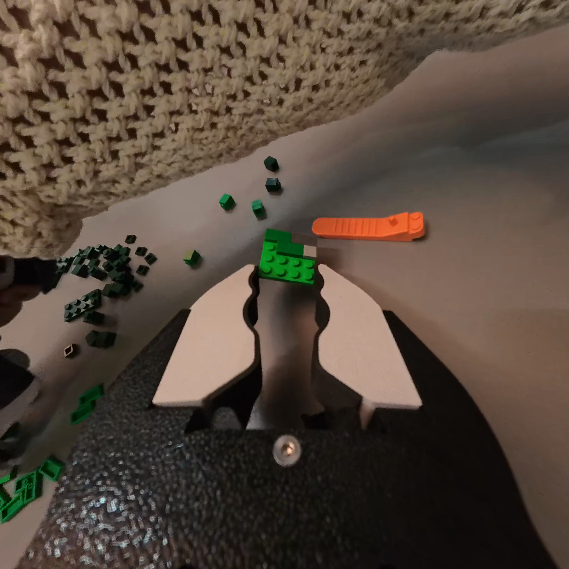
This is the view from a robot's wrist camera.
[request] Please tell me whether the spot at <505, 311> or the spot at <241, 297> is farther from the camera.
[reply] The spot at <505, 311>
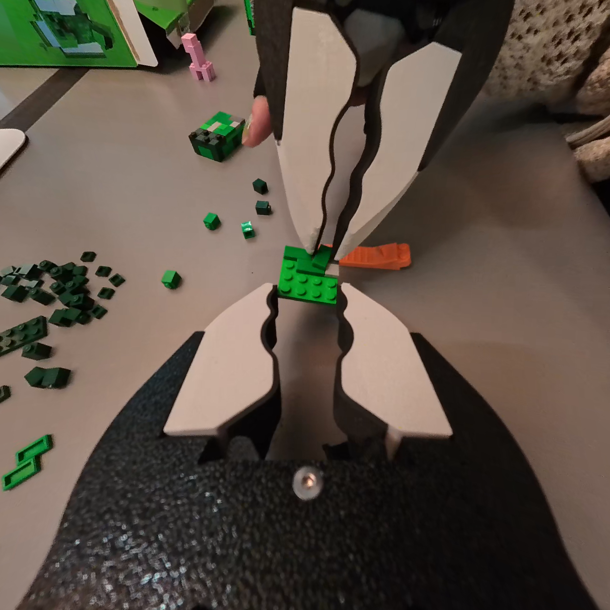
[request] Please tell me whether the spot at <608, 469> or the spot at <540, 273> is farther from the camera.
[reply] The spot at <540, 273>
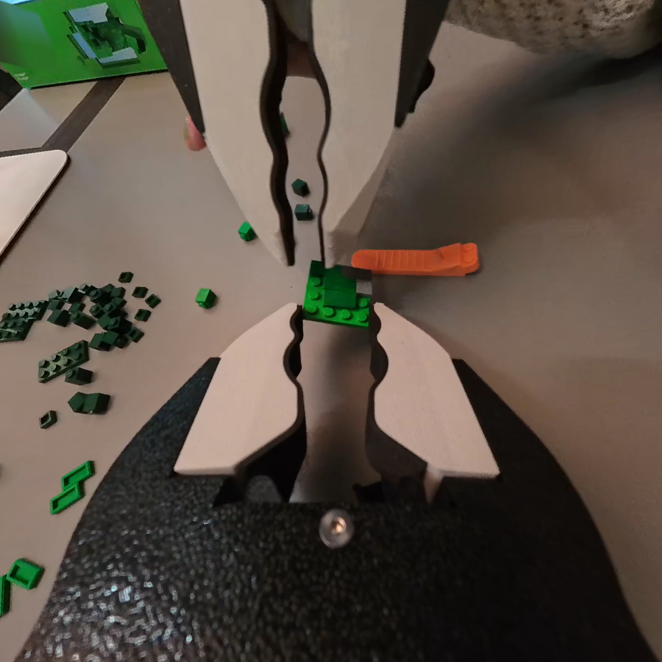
[request] Please tell me whether the spot at <67, 100> or the spot at <446, 547> is farther from the camera.
[reply] The spot at <67, 100>
